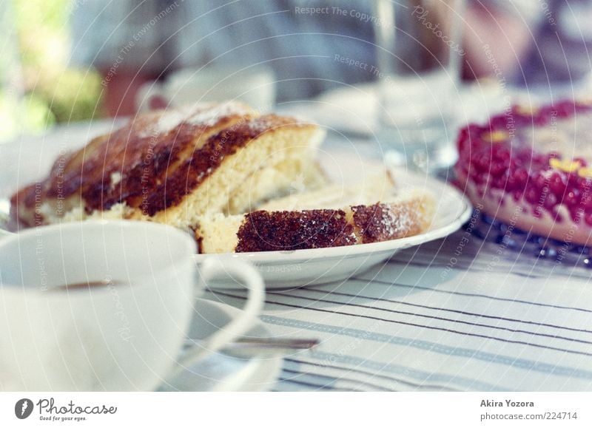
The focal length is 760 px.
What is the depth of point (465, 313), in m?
0.466
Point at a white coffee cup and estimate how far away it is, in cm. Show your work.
Position in the image: (210, 88)
Edge pixels: (138, 92), (274, 83)
Size in the image = √((274 - 138)² + (92 - 83)²) = 136 px
Physical size ≈ 11.0 cm
Depth = focal length · physical size / size in the image = 760 · 11.0 / 136 = 61.5 cm
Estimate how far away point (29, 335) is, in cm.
39.5
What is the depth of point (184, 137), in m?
0.513
